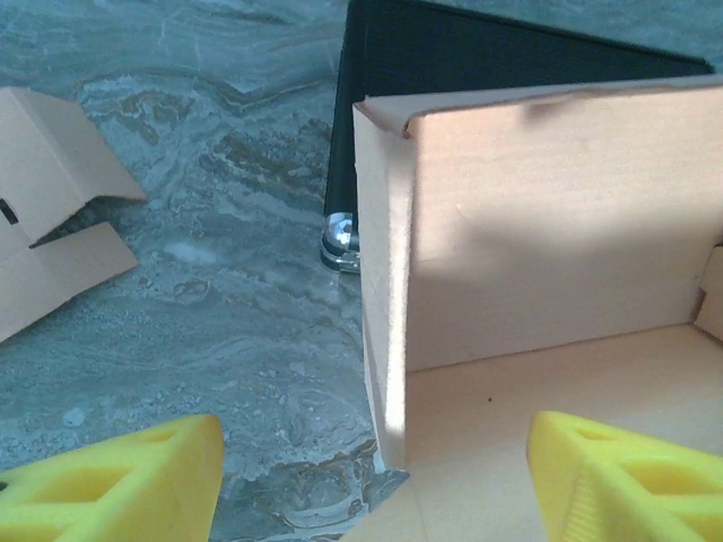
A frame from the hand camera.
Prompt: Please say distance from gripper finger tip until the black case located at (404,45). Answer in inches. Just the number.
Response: 11.1

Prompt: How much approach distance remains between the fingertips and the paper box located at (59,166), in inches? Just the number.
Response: 7.6

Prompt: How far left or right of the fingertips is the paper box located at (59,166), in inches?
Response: left by 7.4

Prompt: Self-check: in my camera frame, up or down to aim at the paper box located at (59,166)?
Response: up

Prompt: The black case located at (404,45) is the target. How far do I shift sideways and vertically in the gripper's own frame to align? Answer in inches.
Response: right by 0.8 / up by 3.2

